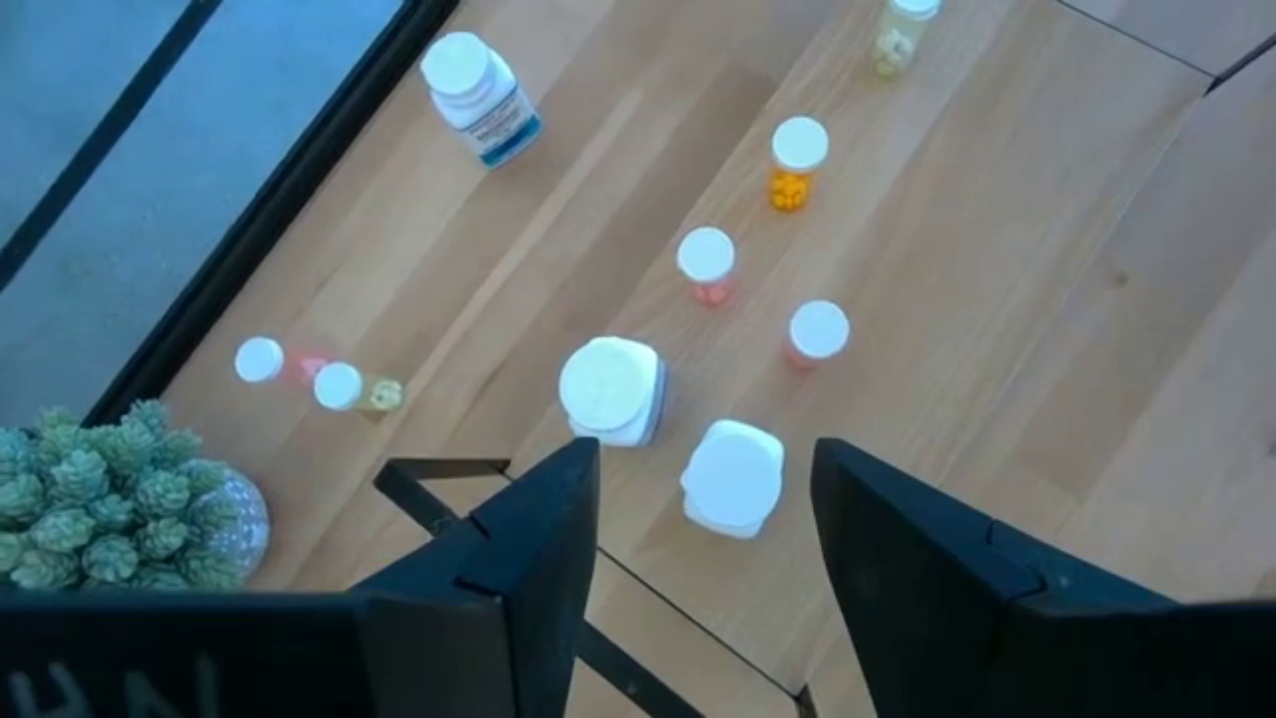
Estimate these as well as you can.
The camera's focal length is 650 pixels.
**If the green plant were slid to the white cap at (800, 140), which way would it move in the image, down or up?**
Up.

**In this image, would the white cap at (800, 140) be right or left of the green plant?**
Right.

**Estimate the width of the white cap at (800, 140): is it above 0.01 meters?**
Yes.

